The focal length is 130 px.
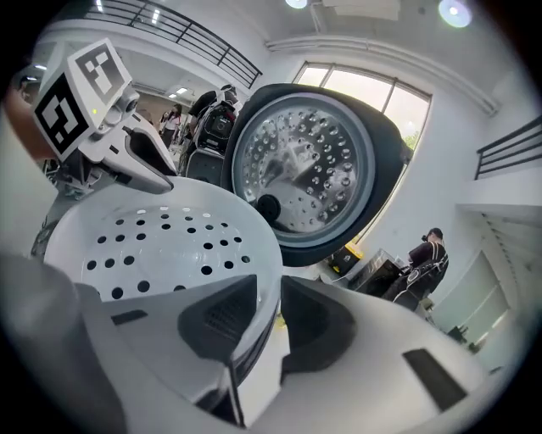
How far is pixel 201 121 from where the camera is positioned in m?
0.775

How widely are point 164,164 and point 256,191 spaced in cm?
15.2

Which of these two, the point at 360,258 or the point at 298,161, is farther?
the point at 360,258

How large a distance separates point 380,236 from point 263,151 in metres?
2.661

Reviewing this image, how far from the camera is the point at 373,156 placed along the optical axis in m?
0.111

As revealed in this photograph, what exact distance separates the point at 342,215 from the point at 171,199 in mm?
236

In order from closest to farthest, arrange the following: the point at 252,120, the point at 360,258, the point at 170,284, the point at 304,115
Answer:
the point at 170,284 < the point at 304,115 < the point at 252,120 < the point at 360,258

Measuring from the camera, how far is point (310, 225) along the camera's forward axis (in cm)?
17.5

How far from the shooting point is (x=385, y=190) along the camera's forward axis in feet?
0.361

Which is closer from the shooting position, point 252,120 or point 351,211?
point 351,211

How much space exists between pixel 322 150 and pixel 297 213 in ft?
0.309

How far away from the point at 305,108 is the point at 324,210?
0.476 feet

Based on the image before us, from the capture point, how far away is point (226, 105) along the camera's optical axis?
2.437 feet

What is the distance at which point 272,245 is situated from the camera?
13.6 centimetres

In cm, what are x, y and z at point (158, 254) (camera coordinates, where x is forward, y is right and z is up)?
(12.4, -13.8, -4.7)

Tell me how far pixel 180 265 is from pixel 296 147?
216mm

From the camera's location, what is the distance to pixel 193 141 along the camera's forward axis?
828mm

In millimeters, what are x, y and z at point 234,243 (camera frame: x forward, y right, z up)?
(156, -46, -34)

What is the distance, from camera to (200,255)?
140 millimetres

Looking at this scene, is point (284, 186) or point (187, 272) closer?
point (187, 272)

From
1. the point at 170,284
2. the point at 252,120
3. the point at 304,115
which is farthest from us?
the point at 252,120

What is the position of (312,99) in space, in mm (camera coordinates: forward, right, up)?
(130, 56, 157)

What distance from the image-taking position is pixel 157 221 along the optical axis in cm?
14.3
